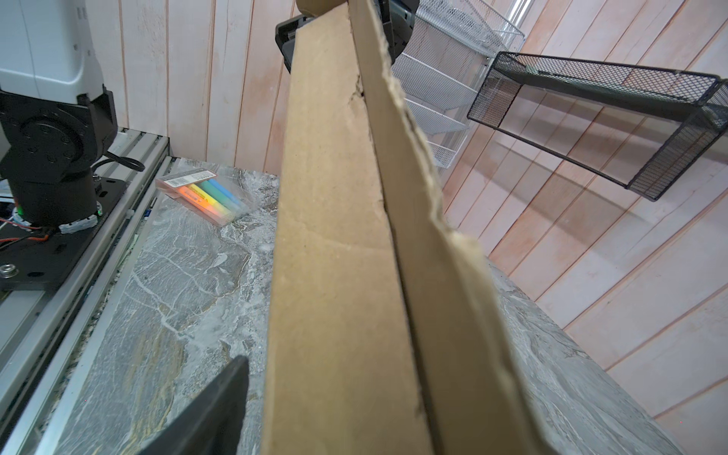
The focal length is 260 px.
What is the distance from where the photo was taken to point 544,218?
55.9 cm

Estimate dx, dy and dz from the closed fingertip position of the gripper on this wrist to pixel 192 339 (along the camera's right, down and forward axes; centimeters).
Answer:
(-15.0, 5.8, 15.8)

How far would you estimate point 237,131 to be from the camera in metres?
0.609

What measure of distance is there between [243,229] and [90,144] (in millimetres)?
201

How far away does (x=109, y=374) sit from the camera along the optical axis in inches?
8.26

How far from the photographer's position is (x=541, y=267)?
549mm

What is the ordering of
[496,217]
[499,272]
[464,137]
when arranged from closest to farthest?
[499,272] → [496,217] → [464,137]

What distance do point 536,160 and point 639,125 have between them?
15.9 centimetres

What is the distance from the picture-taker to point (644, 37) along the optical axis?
0.458 meters

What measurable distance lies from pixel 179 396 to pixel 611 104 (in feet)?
2.317

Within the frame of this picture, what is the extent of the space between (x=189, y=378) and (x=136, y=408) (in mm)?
38

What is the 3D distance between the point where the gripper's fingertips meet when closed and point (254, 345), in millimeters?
211

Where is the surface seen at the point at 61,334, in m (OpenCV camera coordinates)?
(-0.264, 0.099, 0.238)

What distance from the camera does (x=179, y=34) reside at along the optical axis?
0.494 meters

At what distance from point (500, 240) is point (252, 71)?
0.691 meters

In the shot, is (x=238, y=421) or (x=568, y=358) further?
(x=568, y=358)

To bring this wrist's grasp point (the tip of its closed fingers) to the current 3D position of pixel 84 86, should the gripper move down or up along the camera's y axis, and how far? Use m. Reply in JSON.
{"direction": "up", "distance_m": 0.164}

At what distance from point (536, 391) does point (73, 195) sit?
61.0 centimetres

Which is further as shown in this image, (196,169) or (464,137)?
(464,137)

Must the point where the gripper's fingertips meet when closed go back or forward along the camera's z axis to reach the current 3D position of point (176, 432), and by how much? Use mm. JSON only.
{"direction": "back", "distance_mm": 32}

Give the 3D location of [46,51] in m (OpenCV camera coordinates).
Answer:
(-0.242, -0.130, 0.206)

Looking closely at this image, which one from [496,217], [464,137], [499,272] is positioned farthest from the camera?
[464,137]

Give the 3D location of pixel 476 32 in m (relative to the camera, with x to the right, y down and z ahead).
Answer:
(0.297, -0.403, 0.579)

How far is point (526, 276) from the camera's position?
57.2 cm

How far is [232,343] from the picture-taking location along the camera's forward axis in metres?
0.263

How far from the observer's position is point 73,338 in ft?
0.776

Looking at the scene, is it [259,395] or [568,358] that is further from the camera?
[568,358]
